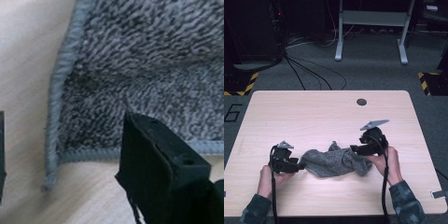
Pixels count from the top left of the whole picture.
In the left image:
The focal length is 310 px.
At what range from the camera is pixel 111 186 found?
0.13 m

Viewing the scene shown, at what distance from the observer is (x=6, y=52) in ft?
0.42

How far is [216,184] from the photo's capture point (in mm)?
75

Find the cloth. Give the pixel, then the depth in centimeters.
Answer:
(193, 42), 10.9 centimeters

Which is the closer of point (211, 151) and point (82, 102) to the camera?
point (82, 102)

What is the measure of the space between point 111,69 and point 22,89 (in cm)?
4.7

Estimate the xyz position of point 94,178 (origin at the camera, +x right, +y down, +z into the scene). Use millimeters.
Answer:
(-7, 26, 124)

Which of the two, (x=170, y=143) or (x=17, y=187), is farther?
(x=17, y=187)

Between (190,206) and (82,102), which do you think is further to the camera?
(82,102)

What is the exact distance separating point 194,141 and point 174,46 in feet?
0.13

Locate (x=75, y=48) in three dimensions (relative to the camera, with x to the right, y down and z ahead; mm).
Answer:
(-10, -17, 85)

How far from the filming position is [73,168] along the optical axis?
0.12m

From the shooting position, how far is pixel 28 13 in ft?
0.46

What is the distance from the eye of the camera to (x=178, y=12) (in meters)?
0.11

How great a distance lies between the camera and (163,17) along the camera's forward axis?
106 millimetres

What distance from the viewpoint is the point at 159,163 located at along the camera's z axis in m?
0.08

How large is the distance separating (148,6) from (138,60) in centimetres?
1.9
